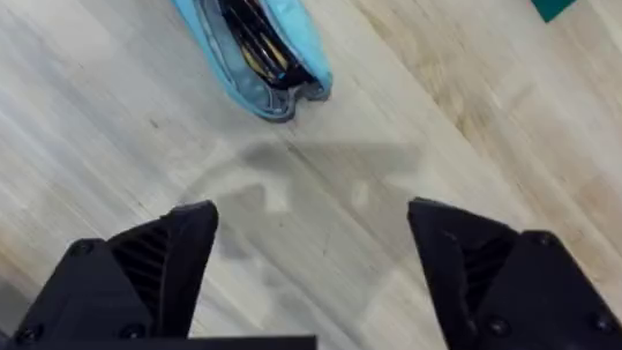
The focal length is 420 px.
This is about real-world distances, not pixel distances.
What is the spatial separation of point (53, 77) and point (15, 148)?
0.236ft

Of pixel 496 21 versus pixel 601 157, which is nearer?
pixel 496 21

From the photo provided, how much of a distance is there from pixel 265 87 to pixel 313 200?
0.122 metres

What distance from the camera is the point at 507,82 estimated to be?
1.387ft

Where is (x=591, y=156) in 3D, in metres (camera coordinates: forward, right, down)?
(0.442, 0.293, -0.019)

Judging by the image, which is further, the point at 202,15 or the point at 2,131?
the point at 2,131

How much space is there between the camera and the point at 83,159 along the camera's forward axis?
0.384m

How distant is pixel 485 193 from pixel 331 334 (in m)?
0.214

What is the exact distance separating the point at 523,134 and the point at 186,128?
334 millimetres

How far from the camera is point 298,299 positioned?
422 millimetres

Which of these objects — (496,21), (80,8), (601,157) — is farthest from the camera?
(601,157)

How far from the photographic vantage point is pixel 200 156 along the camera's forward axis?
1.299 ft

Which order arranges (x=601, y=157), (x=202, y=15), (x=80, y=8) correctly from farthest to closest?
(x=601, y=157) → (x=80, y=8) → (x=202, y=15)

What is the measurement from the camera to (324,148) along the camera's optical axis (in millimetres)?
409

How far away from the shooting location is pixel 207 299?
0.411 metres

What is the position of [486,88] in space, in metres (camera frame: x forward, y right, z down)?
(0.421, 0.174, -0.086)

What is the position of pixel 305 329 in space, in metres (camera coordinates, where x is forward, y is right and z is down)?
(0.426, -0.006, 0.157)

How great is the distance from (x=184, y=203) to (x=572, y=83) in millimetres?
406

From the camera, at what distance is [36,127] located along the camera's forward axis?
376 mm

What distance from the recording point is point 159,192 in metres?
0.395

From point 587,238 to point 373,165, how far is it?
251 mm

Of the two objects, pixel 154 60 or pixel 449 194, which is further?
pixel 449 194

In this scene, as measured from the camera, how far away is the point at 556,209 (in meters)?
0.444
